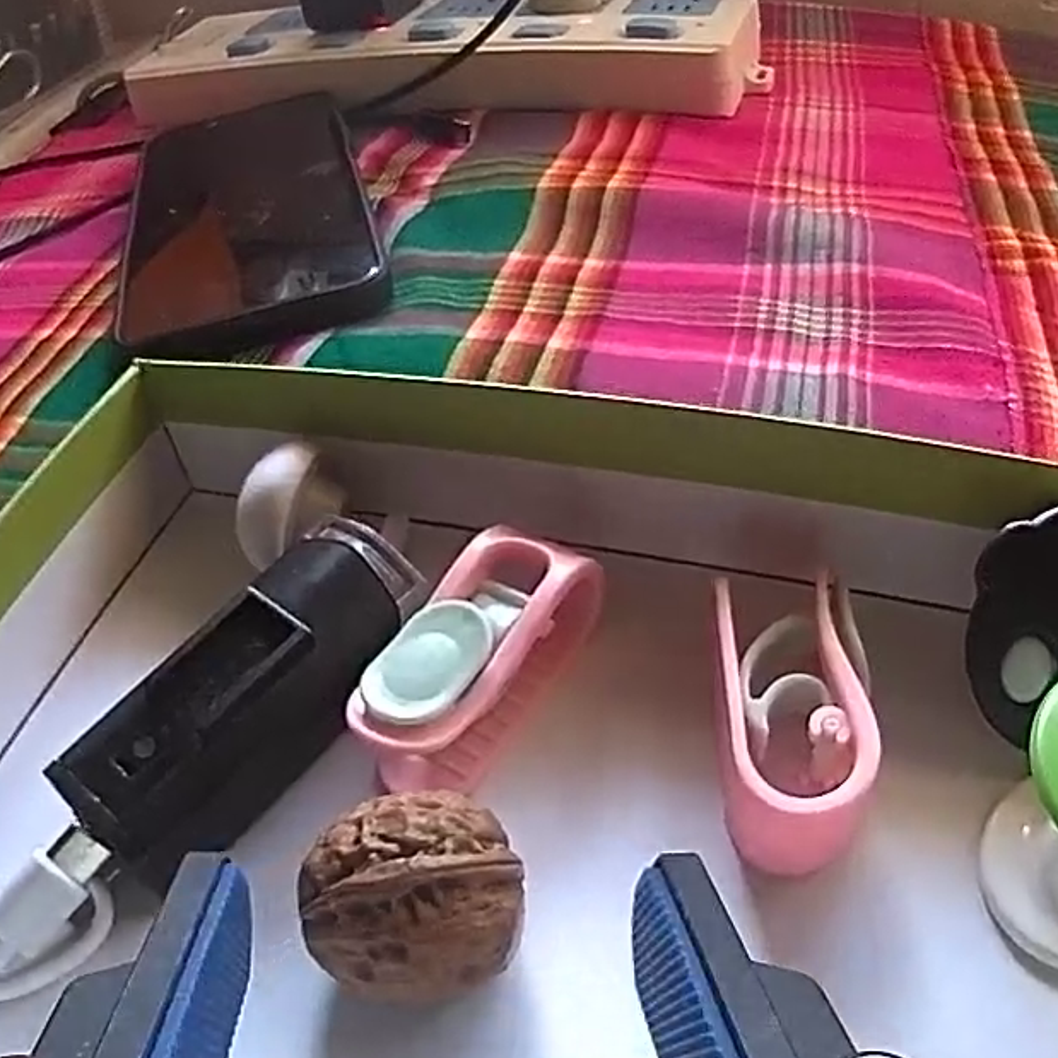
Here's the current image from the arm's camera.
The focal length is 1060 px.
With 12 o'clock as straight ahead, which is closer to the direction of the pink silicone holder seen at (790, 746) for a viewer in front of the camera looking back at it: 3 o'clock or 9 o'clock?

9 o'clock

If this photo were rotated 90 degrees counterclockwise, would the pink silicone holder seen at (790, 746) end up nearer the bottom or top?

top

